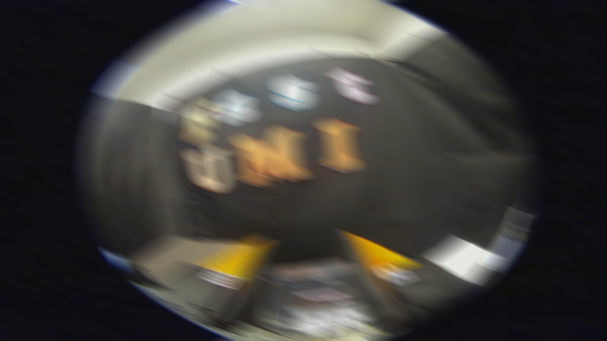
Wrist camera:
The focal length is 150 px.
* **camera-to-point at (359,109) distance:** 867 mm
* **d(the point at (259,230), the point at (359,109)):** 1155 mm
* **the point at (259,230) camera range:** 962 mm
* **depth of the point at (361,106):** 864 mm
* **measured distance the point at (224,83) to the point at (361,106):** 1038 mm
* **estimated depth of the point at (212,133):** 869 mm
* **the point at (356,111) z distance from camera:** 869 mm
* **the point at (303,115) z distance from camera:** 870 mm
